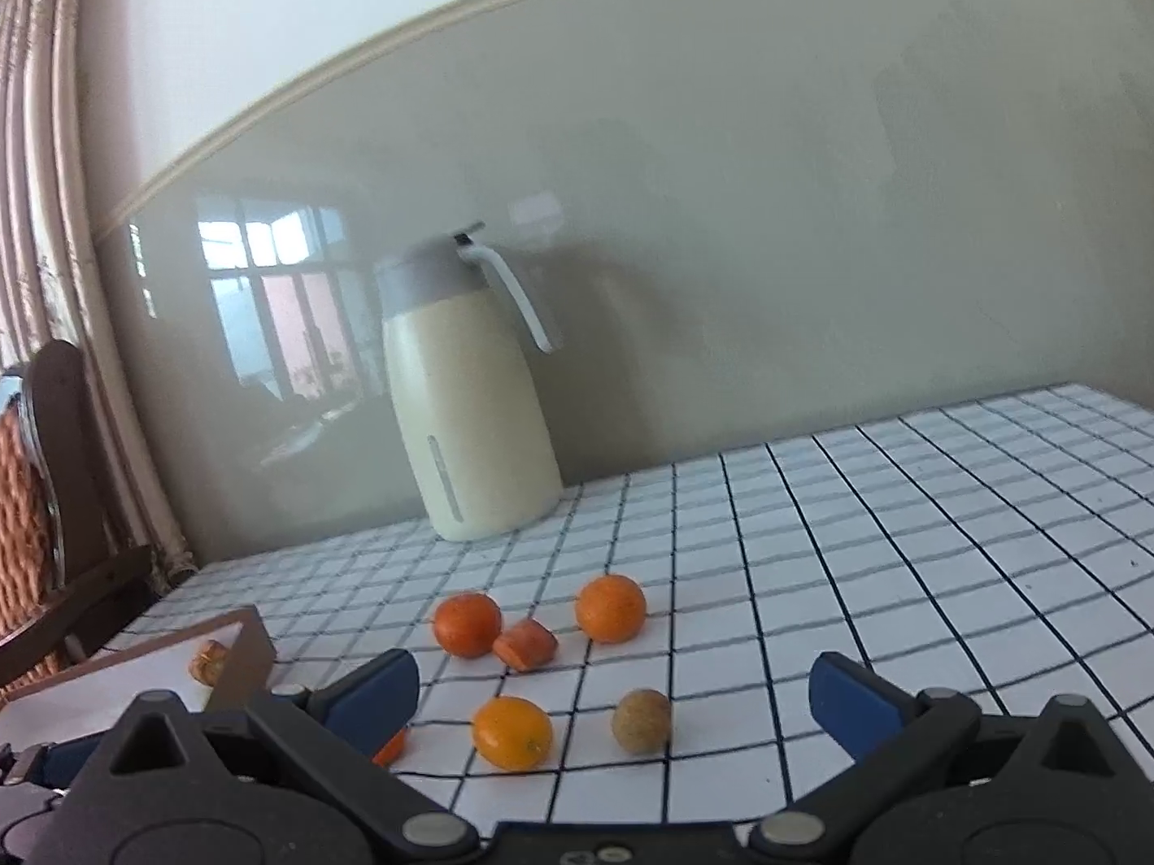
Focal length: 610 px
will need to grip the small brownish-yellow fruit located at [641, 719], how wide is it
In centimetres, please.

2.5 cm

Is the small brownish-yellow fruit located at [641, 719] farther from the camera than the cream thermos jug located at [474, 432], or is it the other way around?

the cream thermos jug

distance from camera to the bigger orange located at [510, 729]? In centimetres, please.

24.2 cm

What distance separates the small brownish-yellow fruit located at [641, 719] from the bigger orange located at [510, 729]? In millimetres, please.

56 mm

